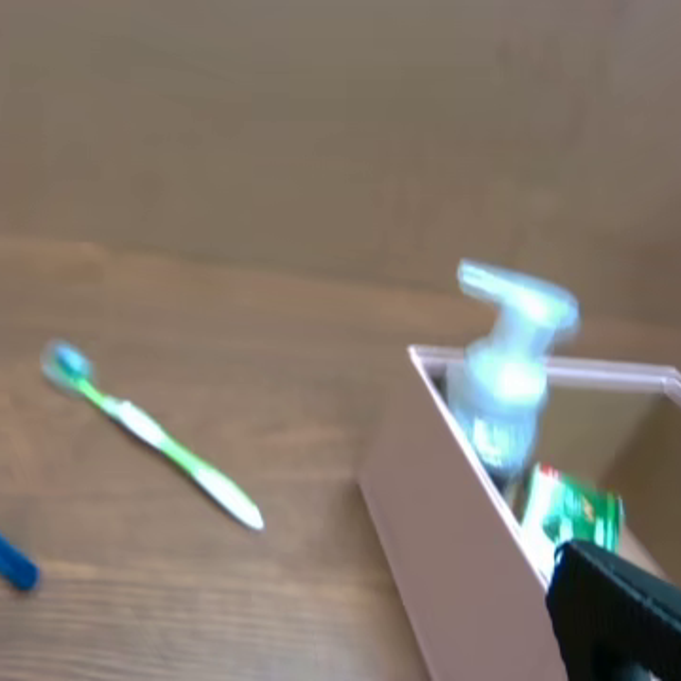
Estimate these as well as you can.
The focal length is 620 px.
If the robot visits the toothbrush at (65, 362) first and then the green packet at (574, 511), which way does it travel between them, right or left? right
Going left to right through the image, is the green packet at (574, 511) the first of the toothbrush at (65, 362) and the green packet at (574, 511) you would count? no
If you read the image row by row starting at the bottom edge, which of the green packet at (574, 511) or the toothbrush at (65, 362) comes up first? the green packet
